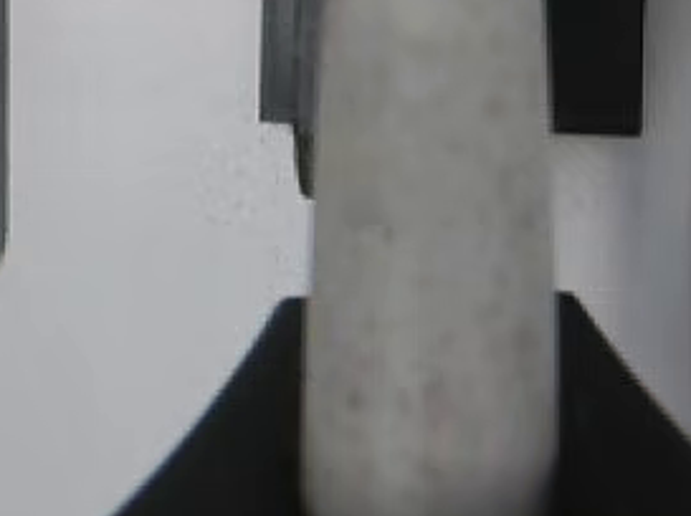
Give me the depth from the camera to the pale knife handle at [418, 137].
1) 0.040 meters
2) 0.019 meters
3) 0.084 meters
3

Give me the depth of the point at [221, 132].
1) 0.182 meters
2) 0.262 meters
2

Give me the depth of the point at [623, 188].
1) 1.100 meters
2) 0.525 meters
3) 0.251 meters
3

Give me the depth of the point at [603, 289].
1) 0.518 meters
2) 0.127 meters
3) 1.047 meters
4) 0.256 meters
4

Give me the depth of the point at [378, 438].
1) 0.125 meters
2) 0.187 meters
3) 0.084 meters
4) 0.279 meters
3

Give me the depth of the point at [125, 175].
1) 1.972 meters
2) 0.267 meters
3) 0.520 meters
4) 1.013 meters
2

